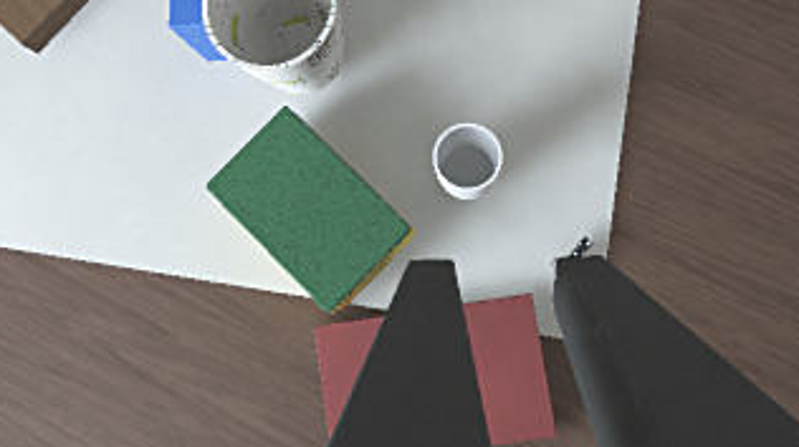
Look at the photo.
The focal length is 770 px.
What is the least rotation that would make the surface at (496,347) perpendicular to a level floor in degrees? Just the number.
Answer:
90
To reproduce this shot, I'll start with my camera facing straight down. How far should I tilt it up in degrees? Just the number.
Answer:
7
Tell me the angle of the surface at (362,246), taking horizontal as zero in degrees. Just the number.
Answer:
0
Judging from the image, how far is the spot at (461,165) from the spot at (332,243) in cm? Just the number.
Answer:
8.4
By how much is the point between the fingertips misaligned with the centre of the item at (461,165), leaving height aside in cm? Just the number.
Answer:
6.4
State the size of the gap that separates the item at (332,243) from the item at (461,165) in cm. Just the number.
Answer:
2.6
